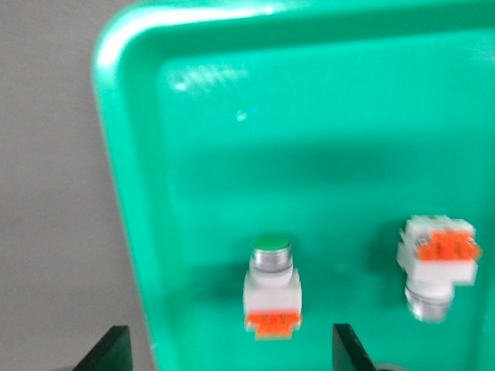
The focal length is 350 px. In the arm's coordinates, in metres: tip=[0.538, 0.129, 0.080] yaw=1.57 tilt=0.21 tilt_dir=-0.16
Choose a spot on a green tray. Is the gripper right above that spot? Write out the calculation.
Green tray: at (321, 122)
Where the gripper would land: (242, 284)
Error right in the image ~ 0.051 m
Error up in the image ~ 0.100 m
Image right, in the arm's axes = (cos(yaw), sin(yaw)) = (cos(1.57), sin(1.57)) = (0.001, 1.000)
Image up, in the arm's axes = (-sin(yaw), cos(yaw)) = (-1.000, 0.001)
Move = error right * image right + error up * image up = 0.051 * (0.001, 1.000) + 0.100 * (-1.000, 0.001) = (-0.100, 0.051) m
New position = tip + move = (0.538, 0.129) + (-0.100, 0.051) = (0.438, 0.180) m
Length of the move = sqrt((-0.100)**2 + 0.051**2) = 0.112 m
Lined up (within 0.02 m)? 0.112 >= 0.02, so no
